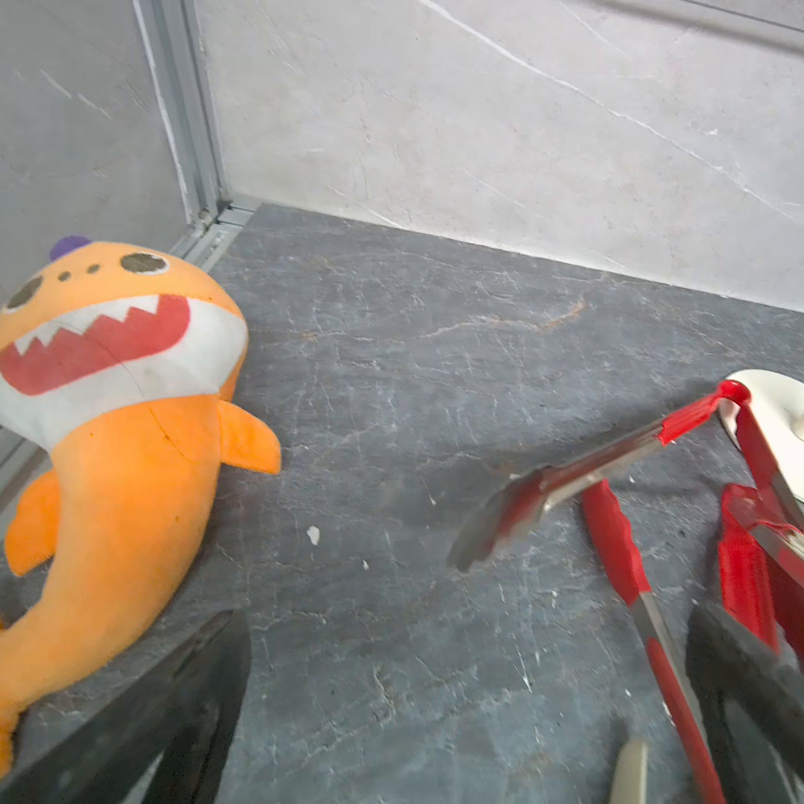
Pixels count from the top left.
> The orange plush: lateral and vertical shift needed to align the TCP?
Correction is 16.5 cm to the left and 0.4 cm up.
